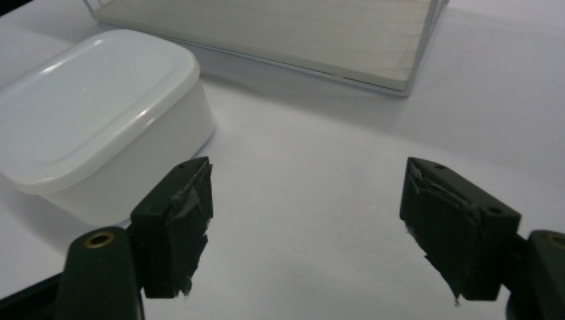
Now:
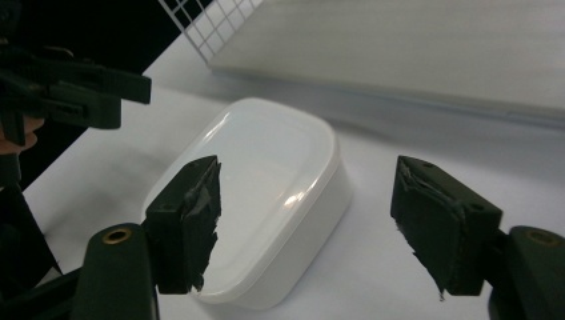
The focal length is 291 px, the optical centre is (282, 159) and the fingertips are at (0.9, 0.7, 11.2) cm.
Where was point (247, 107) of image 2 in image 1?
[118, 35]
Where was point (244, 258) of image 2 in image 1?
[81, 151]
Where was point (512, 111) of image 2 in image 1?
[347, 75]
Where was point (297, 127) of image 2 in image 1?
[163, 52]
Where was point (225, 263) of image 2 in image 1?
[57, 157]
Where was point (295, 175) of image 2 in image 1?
[149, 88]
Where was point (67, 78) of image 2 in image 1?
out of view
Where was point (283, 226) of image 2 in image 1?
[127, 125]
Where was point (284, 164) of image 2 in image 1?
[142, 80]
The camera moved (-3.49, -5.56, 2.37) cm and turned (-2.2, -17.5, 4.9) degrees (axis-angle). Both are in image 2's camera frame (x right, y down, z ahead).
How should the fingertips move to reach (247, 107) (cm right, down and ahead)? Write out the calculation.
Same point in image 1: (118, 35)
Lens distortion: small
With the camera's turn undone = (118, 35) rotated by (2.2, 17.5, -4.9) degrees = (210, 46)
Shift in y = 46 - 107 = -61 px
Pixels from centre = 46 - 159 = -113 px
Depth = (focal length · move down - pixels from centre · move ahead) / shift = (291 · (-5.56) - (-113) · 2.37) / (-61) = (-1617.96 - (-267.81)) / (-61) = -1350.15 / (-61) = 22.1 cm
Right of the camera = (x - centre x) · depth / focal length = (247 - 282) · 22.1 / 291 = -2.7 cm
Down from the camera = (y - centre y) · depth / focal length = (107 - 159) · 22.1 / 291 = -3.9 cm
From the fingertips = (right, down, depth) - fingertips = (-2.7, -3.9, 22.1) - (0.9, 0.7, 11.2) = (-3.6, -4.6, 10.9) cm
Between the fingers? no
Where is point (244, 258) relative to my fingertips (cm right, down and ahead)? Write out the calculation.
Same point in image 1: (81, 151)
Lens distortion: small
With the camera's turn undone = (81, 151) rotated by (2.2, 17.5, -4.9) degrees = (192, 153)
Shift in y = 153 - 258 = -105 px
Pixels from centre = 153 - 159 = -6 px
Depth = (focal length · move down - pixels from centre · move ahead) / shift = (291 · (-5.56) - (-6) · 2.37) / (-105) = (-1617.96 - (-14.22)) / (-105) = -1603.74 / (-105) = 15.3 cm
Right of the camera = (x - centre x) · depth / focal length = (244 - 282) · 15.3 / 291 = -2.0 cm
Down from the camera = (y - centre y) · depth / focal length = (258 - 159) · 15.3 / 291 = 5.2 cm
From the fingertips = (right, down, depth) - fingertips = (-2.0, 5.2, 15.3) - (0.9, 0.7, 11.2) = (-2.9, 4.5, 4.1) cm
Between the fingers? no
